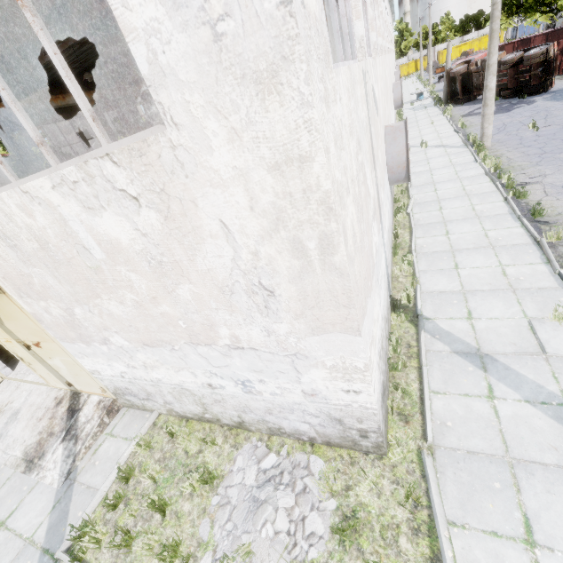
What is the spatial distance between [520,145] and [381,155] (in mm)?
11328

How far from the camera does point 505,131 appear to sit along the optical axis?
15.9 metres

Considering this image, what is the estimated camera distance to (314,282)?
9.73 feet

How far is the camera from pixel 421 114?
26720mm

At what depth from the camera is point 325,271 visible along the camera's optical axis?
284cm

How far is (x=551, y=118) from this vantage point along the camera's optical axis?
1542 centimetres

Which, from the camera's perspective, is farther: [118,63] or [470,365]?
[118,63]

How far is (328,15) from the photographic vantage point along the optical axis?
16.6m

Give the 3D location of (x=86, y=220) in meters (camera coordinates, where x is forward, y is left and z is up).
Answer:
(3.47, 2.39, 0.74)

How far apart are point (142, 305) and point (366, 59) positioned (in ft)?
19.7

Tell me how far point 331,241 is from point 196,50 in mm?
1762

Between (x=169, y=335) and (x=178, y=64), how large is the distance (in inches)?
141

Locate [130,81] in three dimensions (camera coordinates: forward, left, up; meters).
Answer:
(21.92, 11.70, 15.46)

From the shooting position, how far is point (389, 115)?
539 inches

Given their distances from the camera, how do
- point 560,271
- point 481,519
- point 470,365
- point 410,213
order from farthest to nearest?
1. point 410,213
2. point 560,271
3. point 470,365
4. point 481,519

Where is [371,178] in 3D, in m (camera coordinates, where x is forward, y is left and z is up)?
(5.05, -1.60, 1.82)

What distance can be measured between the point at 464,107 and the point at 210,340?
96.5ft

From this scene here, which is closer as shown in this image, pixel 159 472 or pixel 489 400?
pixel 489 400

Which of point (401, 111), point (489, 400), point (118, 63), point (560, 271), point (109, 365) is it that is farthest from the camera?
point (401, 111)

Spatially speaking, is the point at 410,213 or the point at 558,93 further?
the point at 558,93

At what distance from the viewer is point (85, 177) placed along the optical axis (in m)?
3.05

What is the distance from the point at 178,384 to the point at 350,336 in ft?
12.5

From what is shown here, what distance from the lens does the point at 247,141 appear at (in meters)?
2.30
